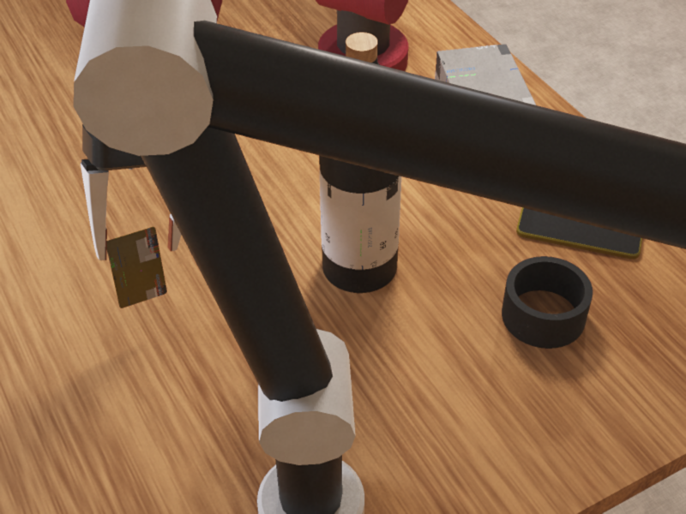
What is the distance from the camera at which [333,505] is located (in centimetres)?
92.0

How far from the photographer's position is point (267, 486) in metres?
0.95

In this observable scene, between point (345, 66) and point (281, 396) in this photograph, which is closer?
point (345, 66)

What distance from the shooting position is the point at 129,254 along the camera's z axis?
1065 mm

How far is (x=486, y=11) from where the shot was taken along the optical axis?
303.4cm

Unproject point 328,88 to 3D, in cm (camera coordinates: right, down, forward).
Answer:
(-0.8, -9.2, 56.0)

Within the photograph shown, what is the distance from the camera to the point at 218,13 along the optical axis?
96.6 cm

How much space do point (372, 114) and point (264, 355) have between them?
0.825 feet

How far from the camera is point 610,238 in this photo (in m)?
1.21

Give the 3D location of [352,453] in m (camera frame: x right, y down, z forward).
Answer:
(0.009, 0.196, 1.020)

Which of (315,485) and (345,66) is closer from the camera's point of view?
(345,66)

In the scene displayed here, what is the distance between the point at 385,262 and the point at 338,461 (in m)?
0.32

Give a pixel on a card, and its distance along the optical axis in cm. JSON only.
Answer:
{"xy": [136, 266], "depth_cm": 107.6}

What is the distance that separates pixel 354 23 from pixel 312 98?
0.85m

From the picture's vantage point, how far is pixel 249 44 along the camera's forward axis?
56.7cm

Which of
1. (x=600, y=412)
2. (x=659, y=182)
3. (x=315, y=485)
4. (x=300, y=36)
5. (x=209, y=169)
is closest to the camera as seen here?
(x=659, y=182)

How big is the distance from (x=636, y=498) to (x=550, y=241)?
0.89m

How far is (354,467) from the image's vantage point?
1009 millimetres
